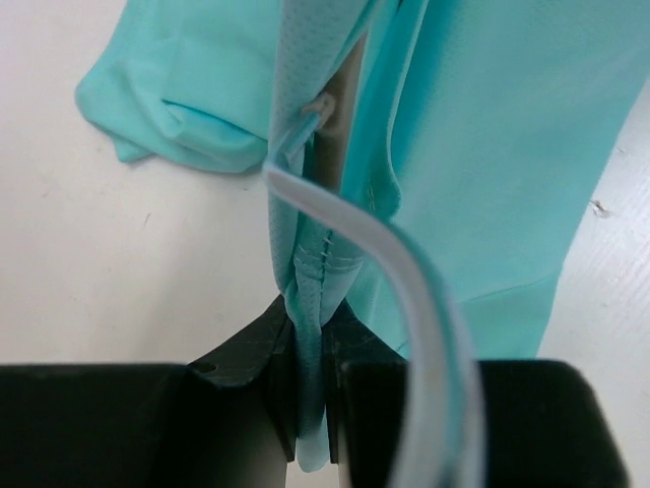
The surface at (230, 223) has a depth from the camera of 26 cm.
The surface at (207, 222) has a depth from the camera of 27 cm.
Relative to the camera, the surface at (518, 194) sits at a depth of 21 cm.
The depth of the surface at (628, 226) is 20 cm.
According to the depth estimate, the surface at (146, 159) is 28 cm from the camera.
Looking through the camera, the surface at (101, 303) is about 30 cm away.
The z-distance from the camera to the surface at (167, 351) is 29 cm.
